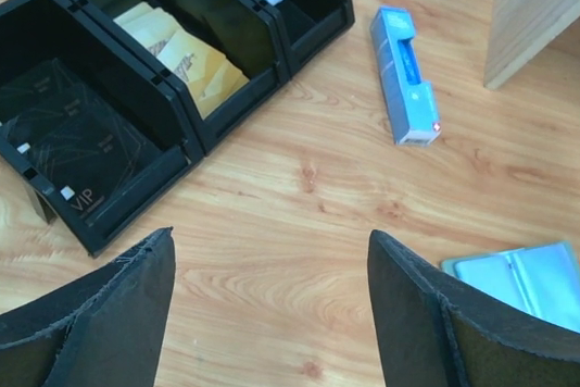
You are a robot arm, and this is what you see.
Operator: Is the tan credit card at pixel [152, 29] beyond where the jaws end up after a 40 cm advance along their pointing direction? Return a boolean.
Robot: False
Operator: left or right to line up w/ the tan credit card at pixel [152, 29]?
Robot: left
